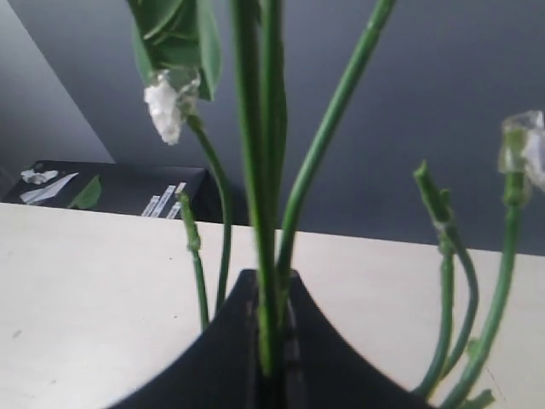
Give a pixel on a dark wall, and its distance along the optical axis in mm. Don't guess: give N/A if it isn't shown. (443, 102), 704mm
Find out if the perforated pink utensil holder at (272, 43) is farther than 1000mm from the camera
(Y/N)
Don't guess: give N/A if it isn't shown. N/A
